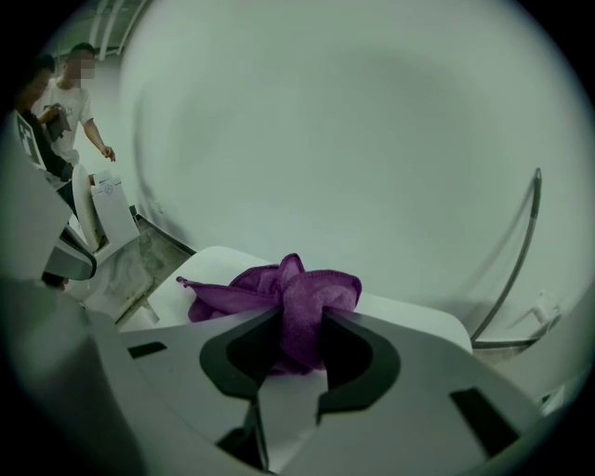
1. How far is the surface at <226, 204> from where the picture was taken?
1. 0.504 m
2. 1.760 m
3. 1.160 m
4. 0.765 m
1
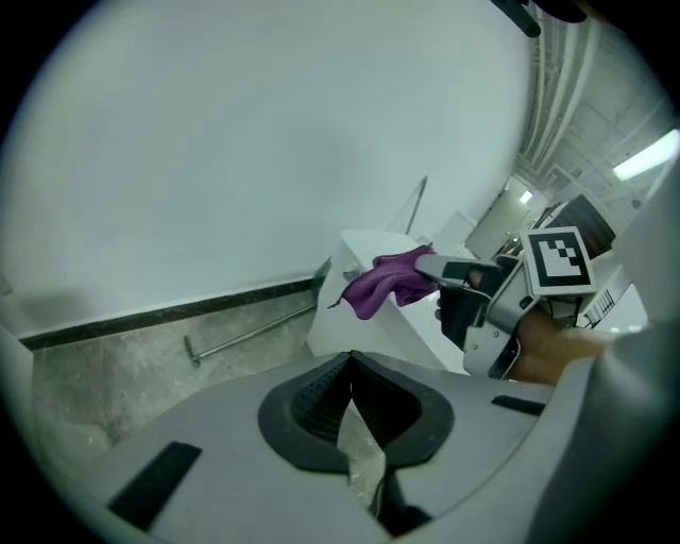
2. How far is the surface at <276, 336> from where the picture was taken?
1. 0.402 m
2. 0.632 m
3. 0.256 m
2
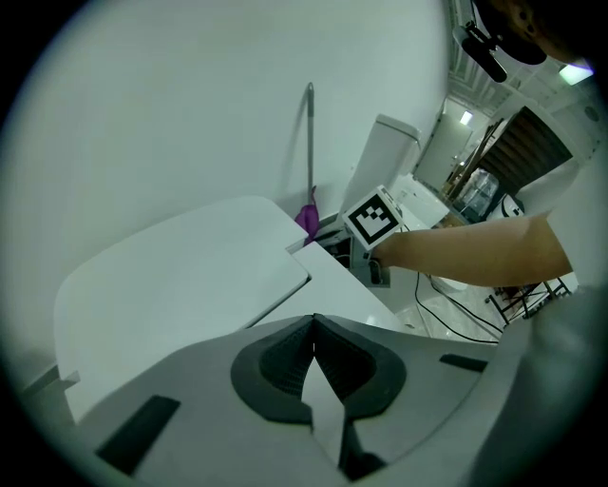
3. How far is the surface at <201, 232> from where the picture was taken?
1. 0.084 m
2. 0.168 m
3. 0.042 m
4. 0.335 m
2
